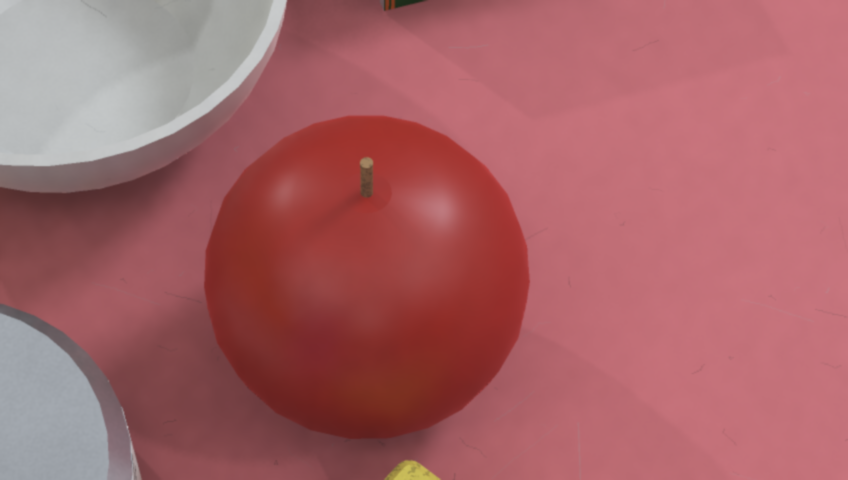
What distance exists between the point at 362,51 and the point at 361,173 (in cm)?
11.3

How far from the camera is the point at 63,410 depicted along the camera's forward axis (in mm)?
339

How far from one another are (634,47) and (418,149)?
114 millimetres

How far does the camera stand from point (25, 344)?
0.347 metres

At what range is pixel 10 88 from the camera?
422 mm

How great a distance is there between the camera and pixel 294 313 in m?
0.331

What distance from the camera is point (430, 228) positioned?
1.094ft

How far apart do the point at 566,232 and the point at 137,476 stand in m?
0.121

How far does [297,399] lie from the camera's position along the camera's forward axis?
341 millimetres

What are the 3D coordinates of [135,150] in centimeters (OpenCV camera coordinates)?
(-6.3, -2.0, 37.0)

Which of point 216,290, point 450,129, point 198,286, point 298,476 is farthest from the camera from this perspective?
point 450,129

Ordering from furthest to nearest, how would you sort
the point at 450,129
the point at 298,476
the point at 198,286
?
the point at 450,129 → the point at 198,286 → the point at 298,476

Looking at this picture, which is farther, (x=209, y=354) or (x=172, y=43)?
(x=172, y=43)

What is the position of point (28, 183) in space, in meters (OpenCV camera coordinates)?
(-0.088, -0.013, 0.375)

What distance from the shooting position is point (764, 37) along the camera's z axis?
0.442m

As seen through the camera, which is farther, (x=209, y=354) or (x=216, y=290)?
(x=209, y=354)

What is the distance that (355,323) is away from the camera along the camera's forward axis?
0.329 meters

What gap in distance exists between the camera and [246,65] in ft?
1.255

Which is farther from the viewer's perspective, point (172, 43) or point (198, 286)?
point (172, 43)

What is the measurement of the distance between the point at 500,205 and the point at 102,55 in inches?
5.18

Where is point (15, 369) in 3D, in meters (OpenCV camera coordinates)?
(-0.083, 0.026, 0.344)

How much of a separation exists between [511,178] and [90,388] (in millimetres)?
124
